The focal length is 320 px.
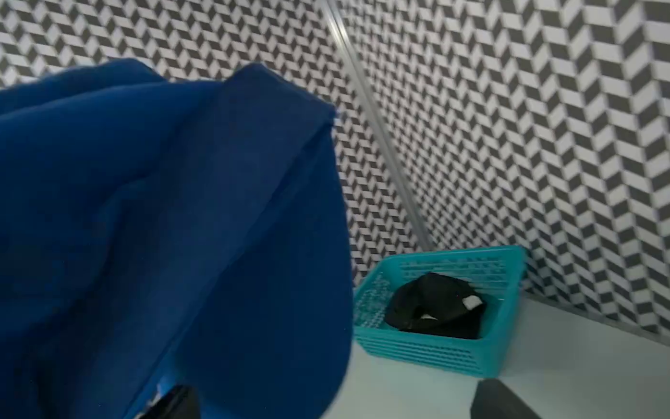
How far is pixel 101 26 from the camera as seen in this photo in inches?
23.27

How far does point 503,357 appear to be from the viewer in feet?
1.868

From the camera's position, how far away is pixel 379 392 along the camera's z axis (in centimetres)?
61.6

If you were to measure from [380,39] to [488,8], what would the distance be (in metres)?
0.254

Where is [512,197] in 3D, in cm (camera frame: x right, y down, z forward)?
(30.5, -2.0, 60.1)

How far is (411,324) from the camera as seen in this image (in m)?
0.687

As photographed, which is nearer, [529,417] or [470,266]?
[529,417]

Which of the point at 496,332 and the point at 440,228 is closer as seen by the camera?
the point at 496,332

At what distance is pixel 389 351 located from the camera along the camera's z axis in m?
0.650

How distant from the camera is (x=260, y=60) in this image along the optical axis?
2.359 feet

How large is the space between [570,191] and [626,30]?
0.212 meters

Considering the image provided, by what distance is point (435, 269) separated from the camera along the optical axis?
0.761 meters

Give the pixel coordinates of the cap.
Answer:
[79, 256]

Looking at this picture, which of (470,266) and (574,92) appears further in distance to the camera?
(470,266)

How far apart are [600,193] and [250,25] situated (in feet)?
2.272

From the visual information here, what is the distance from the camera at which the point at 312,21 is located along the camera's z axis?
0.752 meters

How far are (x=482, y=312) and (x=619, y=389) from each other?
0.689ft

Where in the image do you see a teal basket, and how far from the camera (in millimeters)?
(428, 355), 591 millimeters

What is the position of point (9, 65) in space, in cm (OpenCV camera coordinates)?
(-61.3, -25.4, 54.1)
